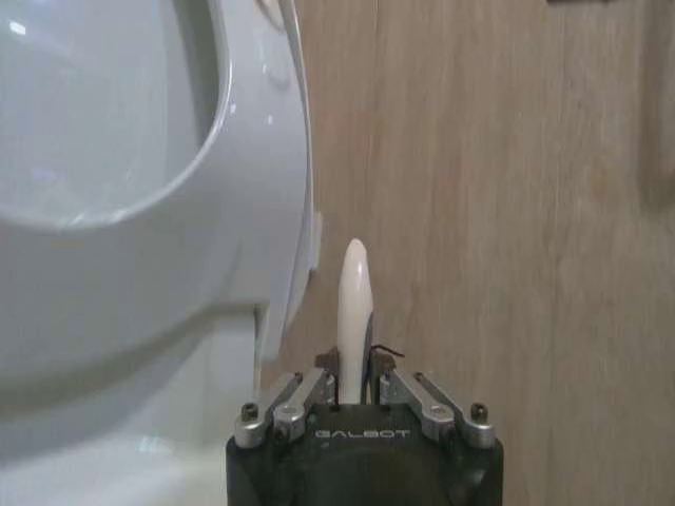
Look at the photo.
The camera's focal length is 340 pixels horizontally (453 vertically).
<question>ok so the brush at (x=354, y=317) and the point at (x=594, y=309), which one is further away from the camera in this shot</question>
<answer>I think the point at (x=594, y=309).</answer>
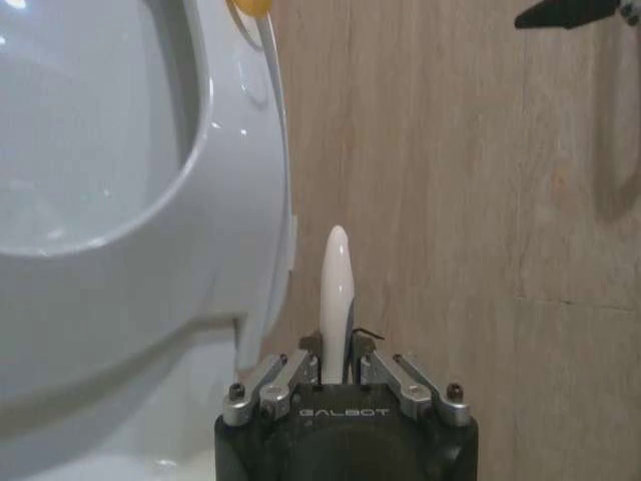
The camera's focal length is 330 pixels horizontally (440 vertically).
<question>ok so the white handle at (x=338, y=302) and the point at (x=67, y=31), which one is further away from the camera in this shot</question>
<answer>I think the point at (x=67, y=31).</answer>
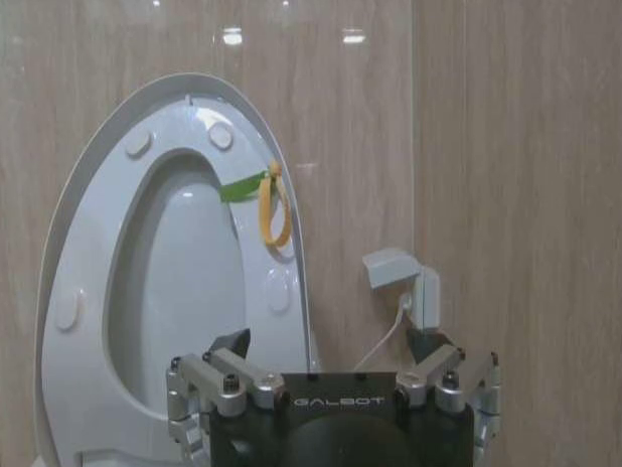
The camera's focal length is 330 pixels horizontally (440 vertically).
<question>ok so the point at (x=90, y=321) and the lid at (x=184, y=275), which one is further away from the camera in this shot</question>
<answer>I think the lid at (x=184, y=275).</answer>
